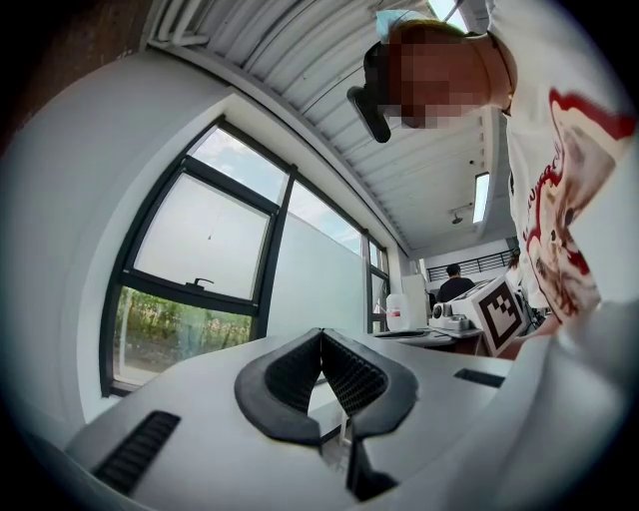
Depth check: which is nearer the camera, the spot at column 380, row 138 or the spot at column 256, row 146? The spot at column 380, row 138.
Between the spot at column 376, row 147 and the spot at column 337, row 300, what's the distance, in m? Around 1.97 meters.
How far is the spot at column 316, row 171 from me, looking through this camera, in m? Around 1.66 meters.
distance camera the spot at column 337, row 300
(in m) Around 1.76 meters.
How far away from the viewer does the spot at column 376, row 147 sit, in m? Around 1.58 meters.
